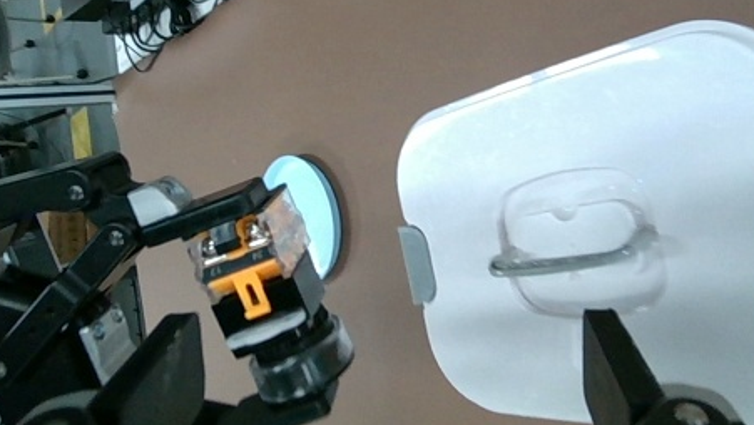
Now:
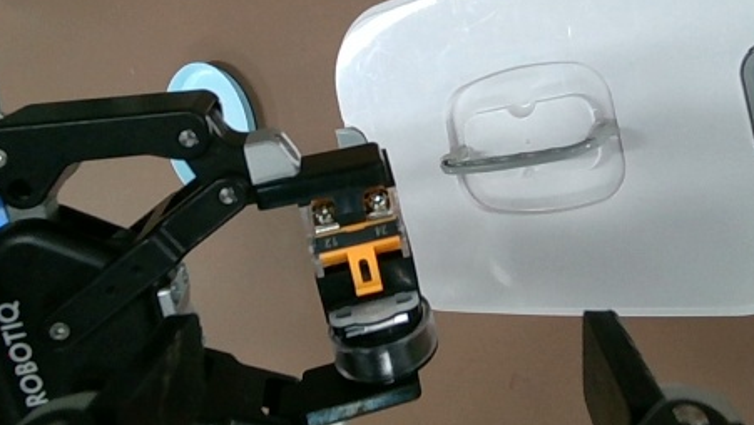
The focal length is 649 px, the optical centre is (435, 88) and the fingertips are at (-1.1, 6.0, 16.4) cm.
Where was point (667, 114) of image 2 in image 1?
[704, 222]
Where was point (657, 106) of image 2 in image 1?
[695, 213]
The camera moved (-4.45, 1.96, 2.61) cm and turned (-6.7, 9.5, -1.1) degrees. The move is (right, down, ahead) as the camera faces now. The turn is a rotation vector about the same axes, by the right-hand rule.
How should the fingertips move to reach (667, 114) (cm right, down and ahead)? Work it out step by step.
Match in image 1: (704, 222)
Lens distortion: small
Without the rotation = (704, 222) rotated by (6.7, -9.5, 1.1) degrees = (580, 143)
Disparity in x = 580 − 667 = -87 px
Pixels from centre = 580 − 435 = 145 px
Depth = (focal length × move right − pixels from centre × move ahead) / disparity = (649 × (-4.45) − 145 × 2.61) / (-87) = (-2888.05 − 378.45) / (-87) = -3266.5 / (-87) = 37.5 cm
Right of the camera = (x − centre x) × depth / focal length = (667 − 435) × 37.5 / 649 = 13.4 cm
Down from the camera = (y − centre y) × depth / focal length = (114 − 88) × 37.5 / 649 = 1.5 cm
From the fingertips = (right, down, depth) − fingertips = (13.4, 1.5, 37.5) − (-1.1, 6.0, 16.4) = (14.5, -4.5, 21.1) cm
Would closing now pinch that exact spot? no
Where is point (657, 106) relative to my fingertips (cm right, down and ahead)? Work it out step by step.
Match in image 1: (695, 213)
Lens distortion: small
Without the rotation = (695, 213) rotated by (6.7, -9.5, 1.1) degrees = (572, 135)
Disparity in x = 572 − 657 = -85 px
Pixels from centre = 572 − 435 = 137 px
Depth = (focal length × move right − pixels from centre × move ahead) / disparity = (649 × (-4.45) − 137 × 2.61) / (-85) = (-2888.05 − 357.57) / (-85) = -3245.62 / (-85) = 38.2 cm
Right of the camera = (x − centre x) × depth / focal length = (657 − 435) × 38.2 / 649 = 13.1 cm
Down from the camera = (y − centre y) × depth / focal length = (106 − 88) × 38.2 / 649 = 1.1 cm
From the fingertips = (right, down, depth) − fingertips = (13.1, 1.1, 38.2) − (-1.1, 6.0, 16.4) = (14.2, -4.9, 21.8) cm
Would closing now pinch that exact spot? no
